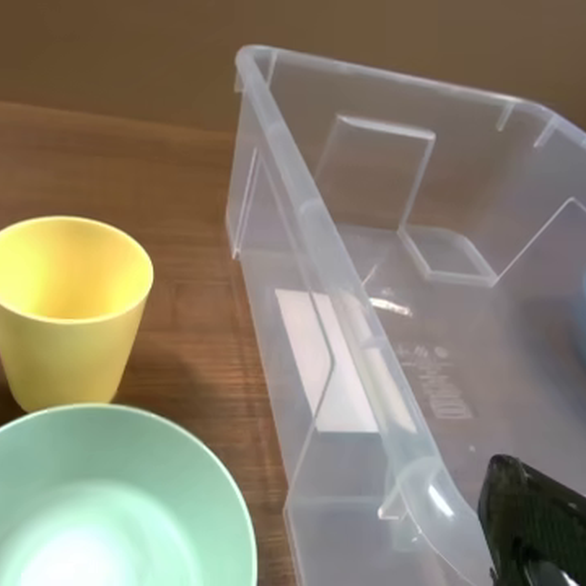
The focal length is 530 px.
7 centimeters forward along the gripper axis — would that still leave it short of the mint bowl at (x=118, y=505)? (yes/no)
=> Yes
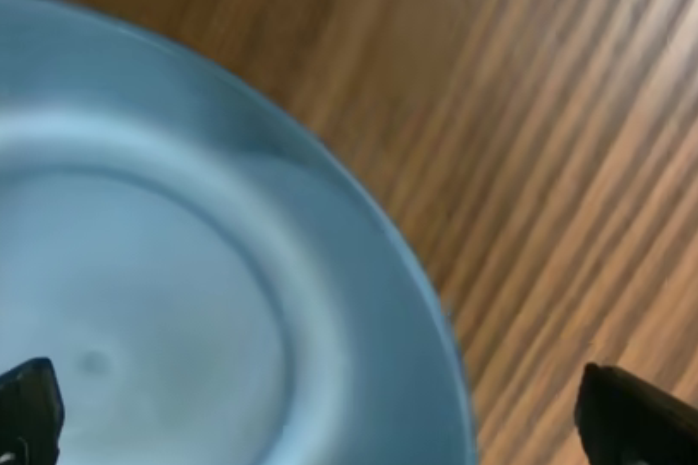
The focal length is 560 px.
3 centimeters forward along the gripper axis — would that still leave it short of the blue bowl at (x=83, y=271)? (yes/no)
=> Yes
